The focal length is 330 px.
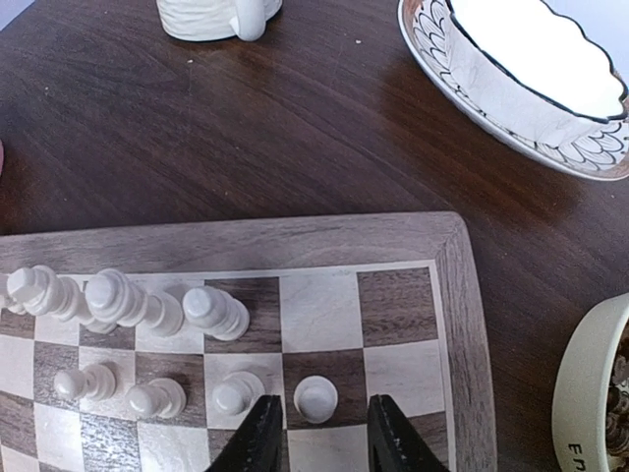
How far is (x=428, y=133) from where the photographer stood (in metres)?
0.188

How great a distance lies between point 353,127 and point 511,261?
0.385 ft

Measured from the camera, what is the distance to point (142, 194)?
0.552ft

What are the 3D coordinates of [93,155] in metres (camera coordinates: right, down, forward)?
(-0.146, -0.050, 0.177)

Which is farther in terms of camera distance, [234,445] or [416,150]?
[416,150]

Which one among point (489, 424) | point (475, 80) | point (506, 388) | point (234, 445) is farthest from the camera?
point (475, 80)

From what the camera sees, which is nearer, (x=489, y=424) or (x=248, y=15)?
(x=489, y=424)

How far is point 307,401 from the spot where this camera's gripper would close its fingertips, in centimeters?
1.6

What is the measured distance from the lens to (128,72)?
205 millimetres

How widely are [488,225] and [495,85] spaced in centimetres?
7.7

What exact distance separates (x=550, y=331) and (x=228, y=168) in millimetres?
199

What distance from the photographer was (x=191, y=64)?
0.206m

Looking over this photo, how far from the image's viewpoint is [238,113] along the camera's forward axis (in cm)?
18.9

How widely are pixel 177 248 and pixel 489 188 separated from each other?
0.553 ft

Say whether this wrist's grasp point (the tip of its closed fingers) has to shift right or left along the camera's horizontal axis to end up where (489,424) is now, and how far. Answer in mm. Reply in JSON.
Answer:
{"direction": "right", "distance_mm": 68}

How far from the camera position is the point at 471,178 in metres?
0.178

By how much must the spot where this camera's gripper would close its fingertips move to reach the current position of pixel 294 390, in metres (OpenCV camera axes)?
(-0.011, 0.004, 0.022)

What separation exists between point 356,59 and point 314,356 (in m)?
0.192

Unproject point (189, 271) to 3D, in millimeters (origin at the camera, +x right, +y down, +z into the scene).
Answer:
(-53, 16, 129)

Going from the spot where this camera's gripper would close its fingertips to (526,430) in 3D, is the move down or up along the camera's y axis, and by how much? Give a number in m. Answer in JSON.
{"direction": "down", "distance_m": 0.047}

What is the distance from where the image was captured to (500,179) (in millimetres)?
179

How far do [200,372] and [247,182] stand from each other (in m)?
0.098

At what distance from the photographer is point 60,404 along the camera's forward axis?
0.341ft

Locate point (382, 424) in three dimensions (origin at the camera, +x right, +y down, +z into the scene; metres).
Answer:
(0.017, 0.051, 0.078)

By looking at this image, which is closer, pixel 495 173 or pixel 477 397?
pixel 477 397

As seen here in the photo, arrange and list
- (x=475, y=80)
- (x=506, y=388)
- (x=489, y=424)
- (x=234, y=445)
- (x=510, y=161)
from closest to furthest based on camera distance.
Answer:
1. (x=234, y=445)
2. (x=489, y=424)
3. (x=506, y=388)
4. (x=475, y=80)
5. (x=510, y=161)

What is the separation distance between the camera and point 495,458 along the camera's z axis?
0.103 meters
